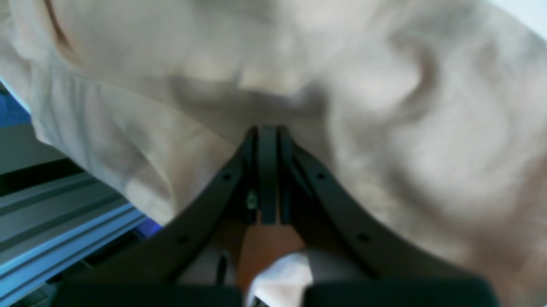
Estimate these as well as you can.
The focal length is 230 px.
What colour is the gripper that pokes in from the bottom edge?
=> The gripper is black.
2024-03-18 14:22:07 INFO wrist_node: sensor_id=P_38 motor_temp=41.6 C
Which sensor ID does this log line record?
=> P_38
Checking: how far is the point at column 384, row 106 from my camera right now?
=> 11.9 cm
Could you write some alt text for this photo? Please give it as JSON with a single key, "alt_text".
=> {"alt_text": "A dark gripper in front of a crumpled piece of pale cloth, seen up close"}
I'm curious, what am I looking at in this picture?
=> It's a close-up of rumpled beige-grey fabric with a dark gripper reaching in from the bottom and some bluish, striped-looking surfaces at the lower left.
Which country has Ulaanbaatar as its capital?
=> Mongolia
